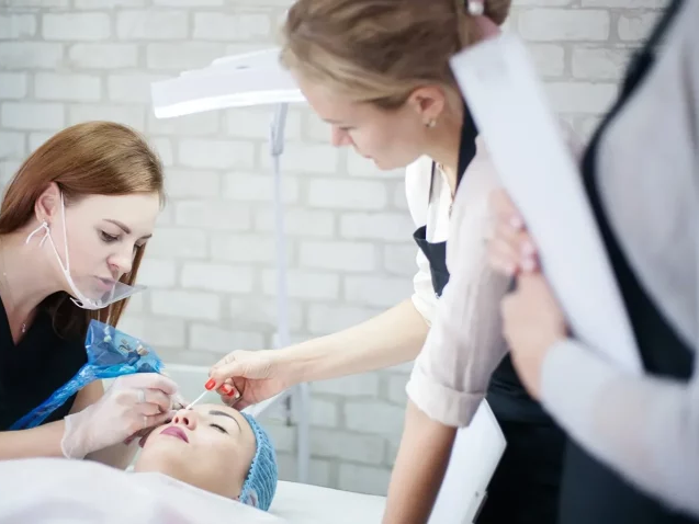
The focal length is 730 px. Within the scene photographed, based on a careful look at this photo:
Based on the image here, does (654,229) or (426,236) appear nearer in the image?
(654,229)

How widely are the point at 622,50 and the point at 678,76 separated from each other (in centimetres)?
26

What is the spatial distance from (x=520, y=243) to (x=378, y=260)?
109 centimetres

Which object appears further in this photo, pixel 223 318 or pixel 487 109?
pixel 223 318

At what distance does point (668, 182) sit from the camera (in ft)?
1.48

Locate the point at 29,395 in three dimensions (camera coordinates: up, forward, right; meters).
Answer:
(-0.22, 1.20, -0.53)

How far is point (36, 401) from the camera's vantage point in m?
1.21

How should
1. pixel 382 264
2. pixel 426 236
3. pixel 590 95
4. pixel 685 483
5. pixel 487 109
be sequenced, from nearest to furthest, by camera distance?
pixel 685 483 < pixel 487 109 < pixel 590 95 < pixel 426 236 < pixel 382 264

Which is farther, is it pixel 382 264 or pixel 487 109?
pixel 382 264

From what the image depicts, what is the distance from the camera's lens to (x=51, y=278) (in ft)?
3.90

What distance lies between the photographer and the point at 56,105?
70.1 inches

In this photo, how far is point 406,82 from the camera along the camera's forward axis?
0.62 metres

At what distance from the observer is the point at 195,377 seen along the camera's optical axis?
155 centimetres

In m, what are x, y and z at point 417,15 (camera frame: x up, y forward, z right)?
(0.20, 0.59, 0.06)

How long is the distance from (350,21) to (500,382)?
0.35m

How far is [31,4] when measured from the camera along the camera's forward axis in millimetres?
1777

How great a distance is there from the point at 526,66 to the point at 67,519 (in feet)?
2.37

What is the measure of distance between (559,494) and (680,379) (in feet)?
0.79

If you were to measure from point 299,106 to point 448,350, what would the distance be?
113 centimetres

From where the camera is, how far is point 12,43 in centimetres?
179

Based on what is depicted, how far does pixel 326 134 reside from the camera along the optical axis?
168 cm

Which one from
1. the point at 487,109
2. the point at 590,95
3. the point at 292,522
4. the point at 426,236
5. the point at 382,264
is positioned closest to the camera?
the point at 487,109

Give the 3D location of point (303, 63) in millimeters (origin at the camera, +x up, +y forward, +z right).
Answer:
(180, 659, -42)
